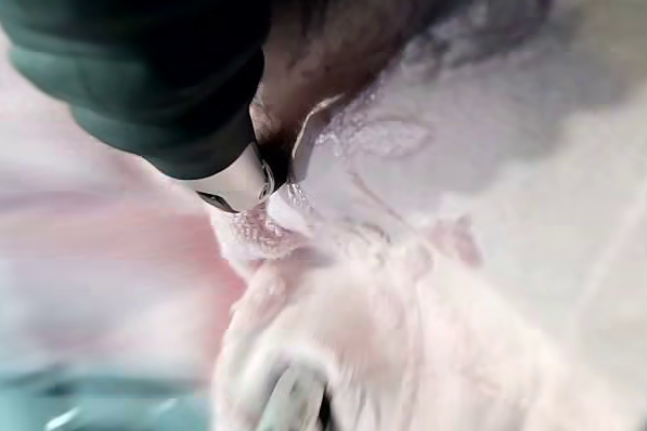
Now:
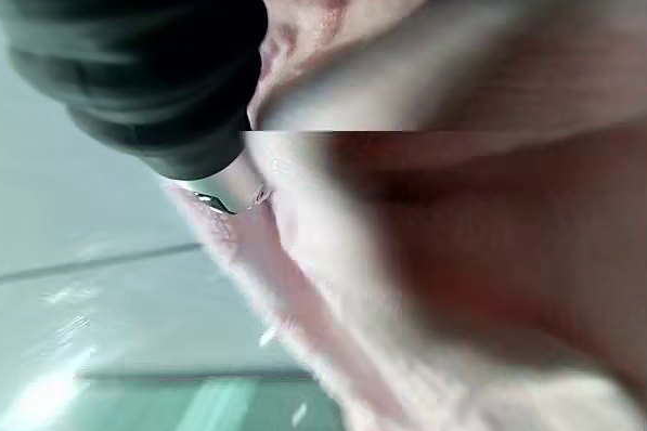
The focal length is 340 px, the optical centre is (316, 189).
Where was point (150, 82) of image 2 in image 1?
on the gripper
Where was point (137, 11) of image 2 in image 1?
on the gripper
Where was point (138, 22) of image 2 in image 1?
on the gripper
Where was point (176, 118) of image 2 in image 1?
on the gripper
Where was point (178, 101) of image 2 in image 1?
on the gripper
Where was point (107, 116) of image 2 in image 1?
on the gripper
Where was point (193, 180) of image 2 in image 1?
on the gripper
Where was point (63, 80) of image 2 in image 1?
on the gripper
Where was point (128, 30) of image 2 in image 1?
on the gripper
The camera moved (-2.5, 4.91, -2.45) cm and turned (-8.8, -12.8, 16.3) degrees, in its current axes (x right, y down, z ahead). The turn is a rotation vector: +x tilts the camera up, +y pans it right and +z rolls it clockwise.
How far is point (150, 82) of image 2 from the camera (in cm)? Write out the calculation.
Match in image 1: it moves with the camera, so can't triangulate
Depth by eye ≈ 4.8 cm
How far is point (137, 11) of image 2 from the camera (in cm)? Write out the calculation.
Match in image 1: it moves with the camera, so can't triangulate
Depth by eye ≈ 4.2 cm
